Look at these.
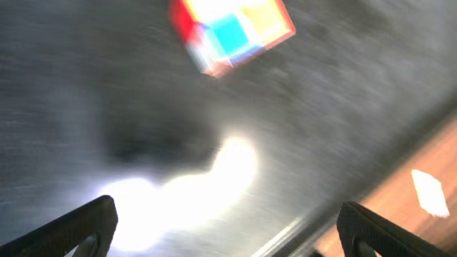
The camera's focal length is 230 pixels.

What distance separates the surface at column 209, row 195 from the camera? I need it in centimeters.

19.1

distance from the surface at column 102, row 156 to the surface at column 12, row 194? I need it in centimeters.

6.3

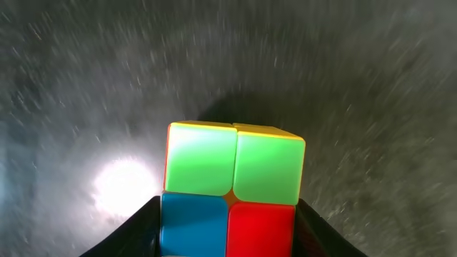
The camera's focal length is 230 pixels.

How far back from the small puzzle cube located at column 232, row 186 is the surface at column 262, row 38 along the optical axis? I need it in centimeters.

5.3

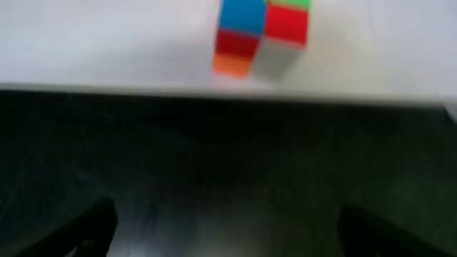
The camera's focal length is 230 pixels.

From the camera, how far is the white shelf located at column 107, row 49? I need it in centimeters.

18.7

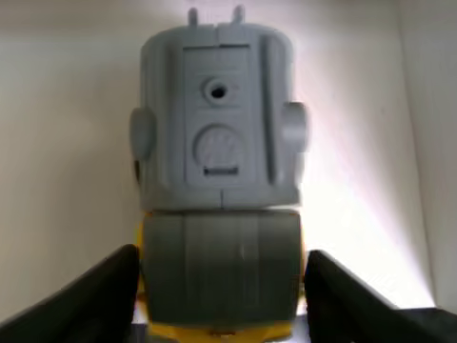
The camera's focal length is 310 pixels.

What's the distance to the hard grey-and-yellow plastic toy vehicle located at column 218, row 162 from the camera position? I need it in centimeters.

8.3

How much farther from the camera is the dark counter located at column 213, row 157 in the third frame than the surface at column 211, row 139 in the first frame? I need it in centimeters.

6.6

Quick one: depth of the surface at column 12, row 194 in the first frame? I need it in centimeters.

16.0

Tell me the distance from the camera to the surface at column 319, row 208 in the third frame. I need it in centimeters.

24.7

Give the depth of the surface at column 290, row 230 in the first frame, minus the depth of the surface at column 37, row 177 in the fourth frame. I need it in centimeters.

7.6

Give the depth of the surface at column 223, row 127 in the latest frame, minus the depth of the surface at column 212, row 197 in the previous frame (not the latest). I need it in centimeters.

-16.0

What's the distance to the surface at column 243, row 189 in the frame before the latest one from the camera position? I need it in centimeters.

24.6

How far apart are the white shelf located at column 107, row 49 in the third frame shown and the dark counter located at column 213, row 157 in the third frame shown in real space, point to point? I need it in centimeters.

14.1

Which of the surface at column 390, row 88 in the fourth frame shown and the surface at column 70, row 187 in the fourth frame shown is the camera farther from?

surface at column 390, row 88 in the fourth frame shown

